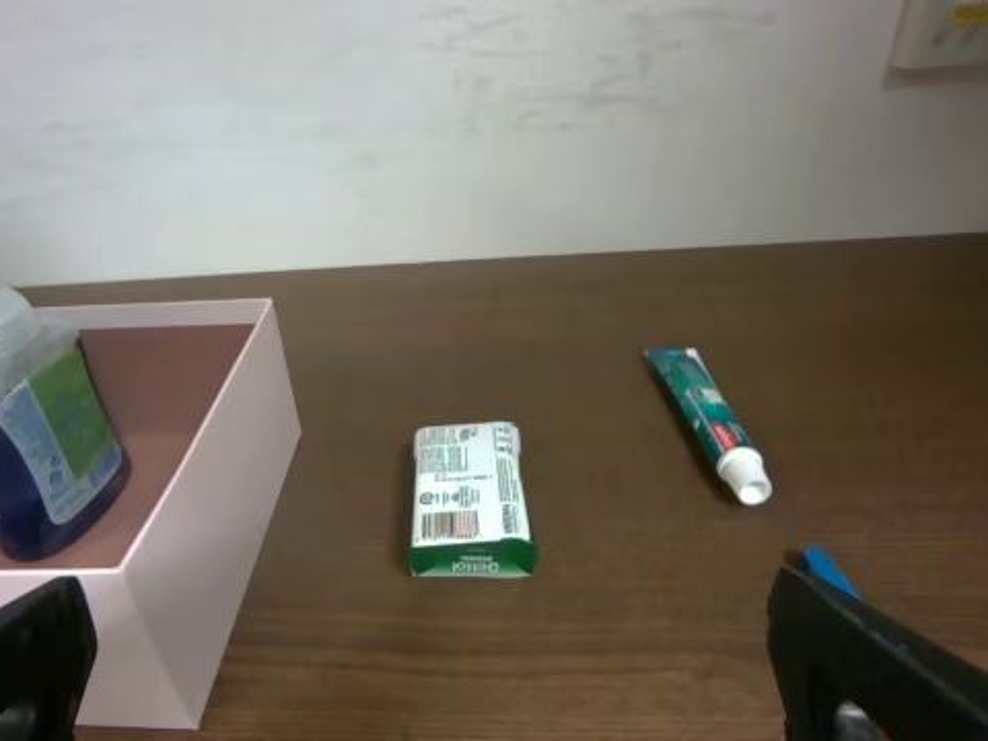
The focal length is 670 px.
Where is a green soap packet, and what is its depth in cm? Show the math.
Location: (470, 542)
Edges: (414, 500), (523, 500)
Size in the image = 523 - 414 = 109 px
True size ≈ 5.1 cm
Distance = focal length × true size / size in the image = 670 × 5.1 / 109 = 31.3 cm
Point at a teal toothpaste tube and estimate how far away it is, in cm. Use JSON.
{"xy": [709, 414], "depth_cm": 36.4}
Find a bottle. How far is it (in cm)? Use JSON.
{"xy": [9, 402], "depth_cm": 30.2}
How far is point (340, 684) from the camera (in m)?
0.268
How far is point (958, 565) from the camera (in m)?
0.291
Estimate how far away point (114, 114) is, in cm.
57.0
